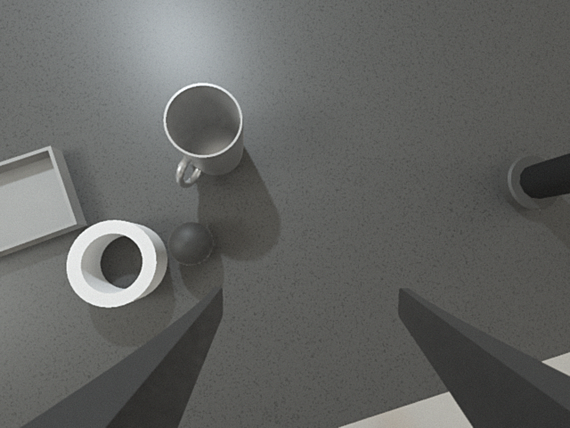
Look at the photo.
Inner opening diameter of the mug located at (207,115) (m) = 0.086
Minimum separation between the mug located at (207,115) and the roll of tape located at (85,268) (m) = 0.074
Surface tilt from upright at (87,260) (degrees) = 0
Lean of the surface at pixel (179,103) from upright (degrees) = 1
